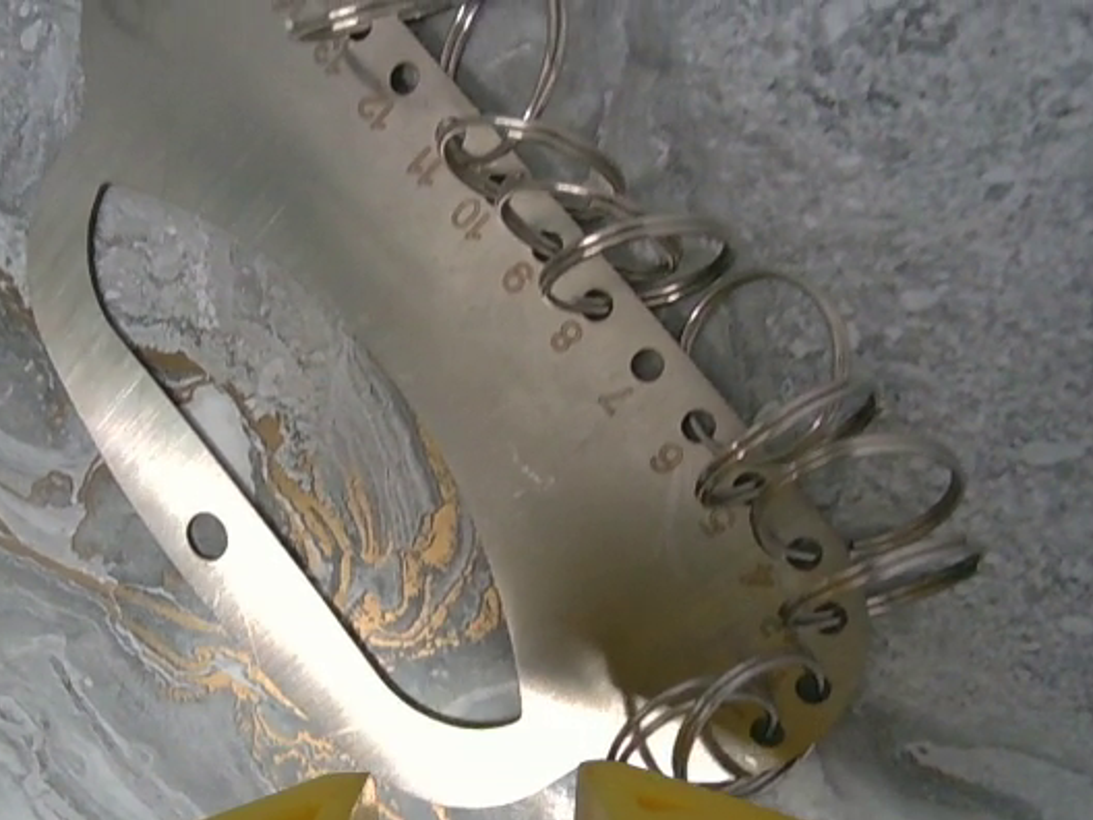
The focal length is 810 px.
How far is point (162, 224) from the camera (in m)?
0.13
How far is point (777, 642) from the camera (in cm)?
10.4
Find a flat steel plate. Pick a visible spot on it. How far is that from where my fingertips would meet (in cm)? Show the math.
Where the fingertips would meet: at (475, 804), depth ≈ 9.3 cm
Flat steel plate: at (301, 353), depth ≈ 12.1 cm
Ahead = object depth − fingertip depth = 12.1 − 9.3 = 2.8 cm
Right of the fingertips ≈ -2.6 cm
Down from the fingertips ≈ -5.7 cm
Distance = √(ahead² + right² + down²) = √(2.8² + (-2.6)² + (-5.7)²) = 6.9 cm
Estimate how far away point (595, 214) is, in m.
0.10
